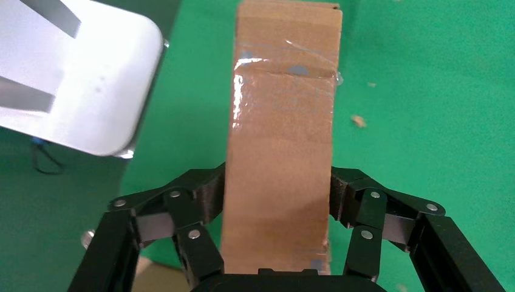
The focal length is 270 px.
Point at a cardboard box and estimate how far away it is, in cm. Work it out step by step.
Location: (288, 30)
Edge pixels: (229, 135), (331, 140)
Span in pixels = √((331 − 229)² + (140 − 135)²) = 102 px
Real span ≈ 4.9 cm
Depth = focal length × real span ÷ span in pixels = 270 × 4.9 ÷ 102 = 13.0 cm
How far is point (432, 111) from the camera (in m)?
0.38
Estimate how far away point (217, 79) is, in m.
0.40
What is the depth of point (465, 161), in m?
0.37
